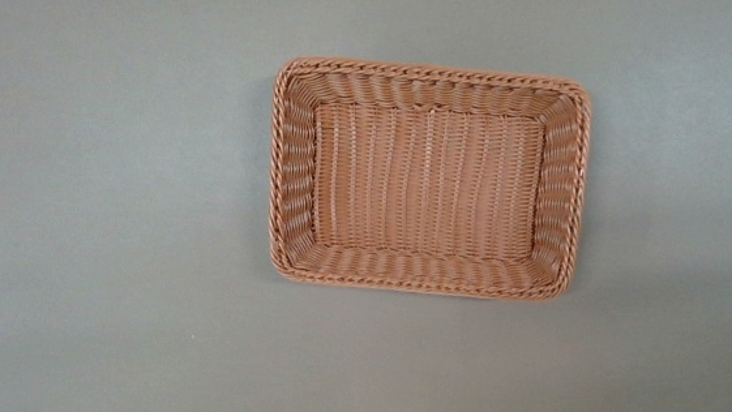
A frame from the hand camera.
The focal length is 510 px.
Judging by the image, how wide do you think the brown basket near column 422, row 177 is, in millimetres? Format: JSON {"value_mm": 344}
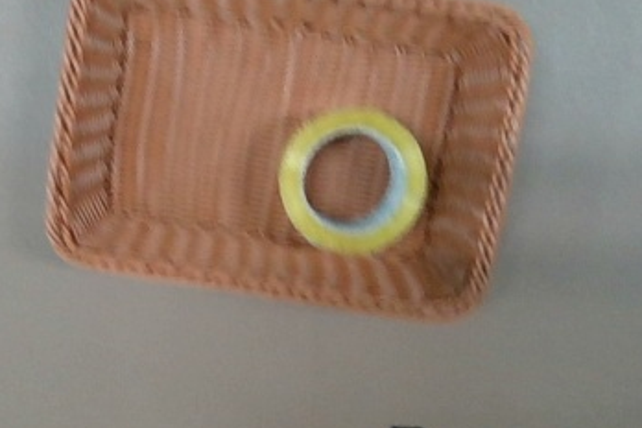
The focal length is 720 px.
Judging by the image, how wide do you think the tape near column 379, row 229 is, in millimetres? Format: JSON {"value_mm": 115}
